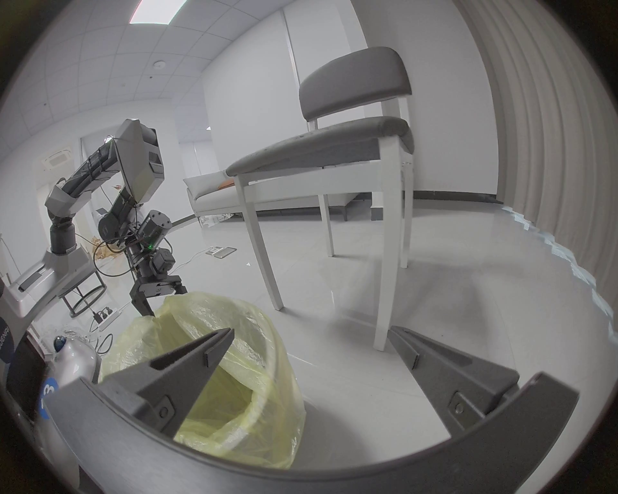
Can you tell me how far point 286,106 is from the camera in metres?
1.74

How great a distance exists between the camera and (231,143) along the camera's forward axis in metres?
2.40

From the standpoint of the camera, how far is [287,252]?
91.3 cm

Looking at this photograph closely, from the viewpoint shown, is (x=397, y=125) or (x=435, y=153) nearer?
(x=397, y=125)

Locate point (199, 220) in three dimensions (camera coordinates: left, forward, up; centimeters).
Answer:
(180.3, 247.7, 45.8)

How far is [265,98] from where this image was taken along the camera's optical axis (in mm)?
1789

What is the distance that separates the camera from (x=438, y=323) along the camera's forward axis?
0.34m

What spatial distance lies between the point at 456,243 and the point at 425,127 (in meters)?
1.24

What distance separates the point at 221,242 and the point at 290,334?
45.45 inches

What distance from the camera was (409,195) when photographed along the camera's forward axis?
47.6cm

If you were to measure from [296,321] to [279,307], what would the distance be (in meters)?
0.08

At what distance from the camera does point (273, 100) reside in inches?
69.20

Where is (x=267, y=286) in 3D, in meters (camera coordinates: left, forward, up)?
(0.121, 0.494, -0.118)

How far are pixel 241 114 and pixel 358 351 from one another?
311.0 centimetres

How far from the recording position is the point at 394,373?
0.887 feet

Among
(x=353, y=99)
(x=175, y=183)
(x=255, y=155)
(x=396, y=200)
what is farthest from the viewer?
(x=175, y=183)

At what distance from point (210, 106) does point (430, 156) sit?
3601mm

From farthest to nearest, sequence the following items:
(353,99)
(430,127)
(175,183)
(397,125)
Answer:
(175,183)
(430,127)
(353,99)
(397,125)

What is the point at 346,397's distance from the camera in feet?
0.82

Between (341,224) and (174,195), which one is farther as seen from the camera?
(174,195)

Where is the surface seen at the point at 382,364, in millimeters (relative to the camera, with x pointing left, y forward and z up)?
(-165, 298, -254)

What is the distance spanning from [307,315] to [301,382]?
203 mm
